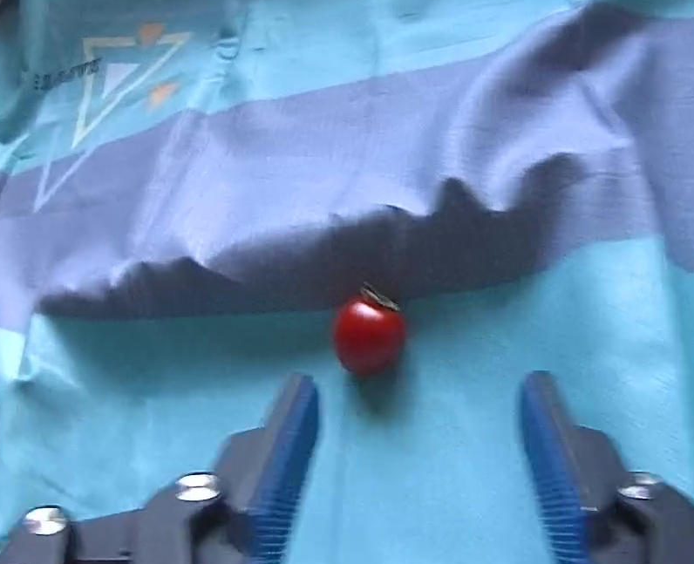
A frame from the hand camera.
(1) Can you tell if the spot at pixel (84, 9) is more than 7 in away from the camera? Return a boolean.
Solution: True
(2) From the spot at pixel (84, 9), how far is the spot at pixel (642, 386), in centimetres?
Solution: 56.3
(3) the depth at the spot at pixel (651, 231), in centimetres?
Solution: 15.8
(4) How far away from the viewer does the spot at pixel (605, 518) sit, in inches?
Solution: 2.8
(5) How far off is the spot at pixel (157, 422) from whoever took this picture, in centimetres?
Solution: 23.8
